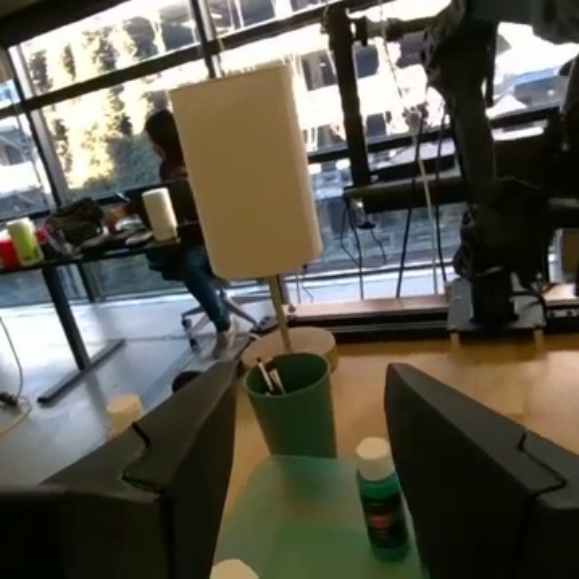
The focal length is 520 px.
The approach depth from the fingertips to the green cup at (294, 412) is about 312 millimeters.
